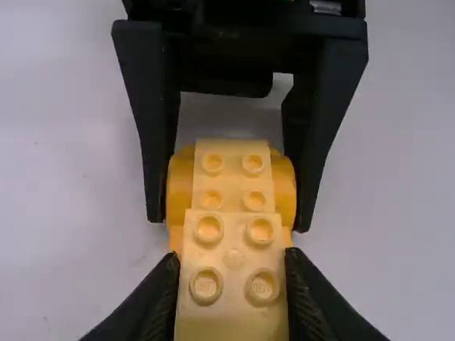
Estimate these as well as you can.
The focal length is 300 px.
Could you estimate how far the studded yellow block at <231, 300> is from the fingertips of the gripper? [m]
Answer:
~0.012 m
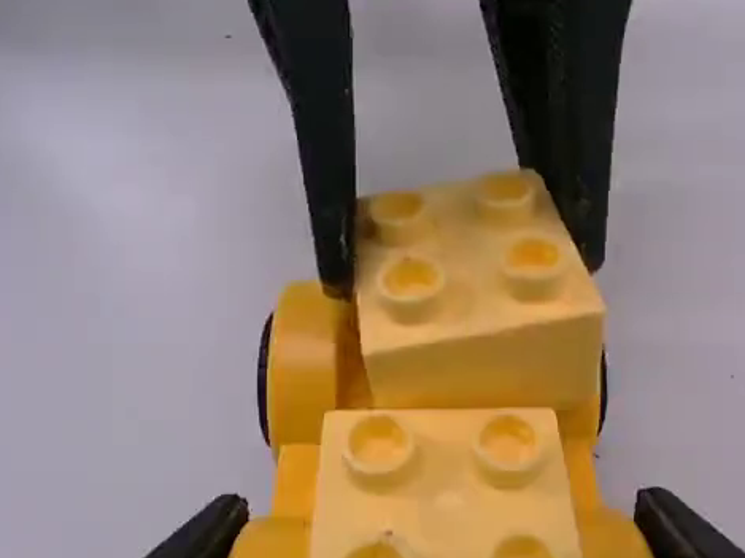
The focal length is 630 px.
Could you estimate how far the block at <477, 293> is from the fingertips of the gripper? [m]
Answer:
~0.037 m
